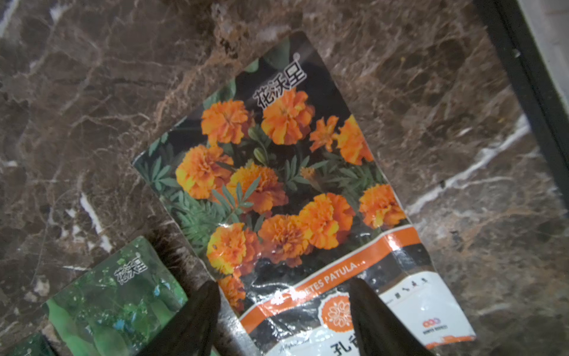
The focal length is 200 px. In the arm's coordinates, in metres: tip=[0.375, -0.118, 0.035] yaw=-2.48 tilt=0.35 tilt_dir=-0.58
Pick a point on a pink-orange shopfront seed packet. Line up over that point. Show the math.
Pink-orange shopfront seed packet: pixel (267, 181)
Spot straight below the gripper: (288, 265)
Error right in the picture ≈ -0.012 m
Error up in the picture ≈ 0.046 m
Picture right, in the arm's axes = (cos(yaw), sin(yaw)) = (cos(-2.48), sin(-2.48)) = (-0.789, -0.614)
Picture up, in the arm's axes = (-sin(yaw), cos(yaw)) = (0.614, -0.789)
Move = error right × picture right + error up × picture up = -0.012 × (-0.789, -0.614) + 0.046 × (0.614, -0.789) = (0.038, -0.029) m
Target = tip + move = (0.375, -0.118) + (0.038, -0.029) = (0.413, -0.147) m
Length of the move = √(0.038² + (-0.029)²) = 0.048 m
Lined up before the move (within 0.02 m)? 0.048 ≥ 0.02, so no
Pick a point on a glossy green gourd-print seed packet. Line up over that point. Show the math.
Glossy green gourd-print seed packet: pixel (111, 310)
Spot straight below the gripper: (288, 265)
Error right in the picture ≈ -0.119 m
Error up in the picture ≈ -0.038 m
Picture right, in the arm's axes = (cos(yaw), sin(yaw)) = (cos(-2.48), sin(-2.48)) = (-0.789, -0.614)
Picture up, in the arm's axes = (-sin(yaw), cos(yaw)) = (0.614, -0.789)
Move = error right × picture right + error up × picture up = -0.119 × (-0.789, -0.614) + (-0.038) × (0.614, -0.789) = (0.071, 0.103) m
Target = tip + move = (0.375, -0.118) + (0.071, 0.103) = (0.446, -0.015) m
Length of the move = √(0.071² + 0.103²) = 0.125 m
Lined up before the move (within 0.02 m)? 0.125 ≥ 0.02, so no
